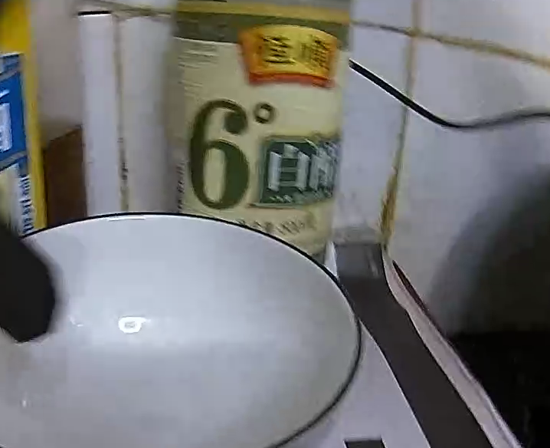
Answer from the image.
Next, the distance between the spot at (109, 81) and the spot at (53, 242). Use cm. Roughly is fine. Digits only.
11
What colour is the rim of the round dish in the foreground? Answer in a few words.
Black, or very dark
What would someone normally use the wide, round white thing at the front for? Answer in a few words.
Holding or serving food
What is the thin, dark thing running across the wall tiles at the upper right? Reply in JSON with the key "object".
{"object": "black cable"}
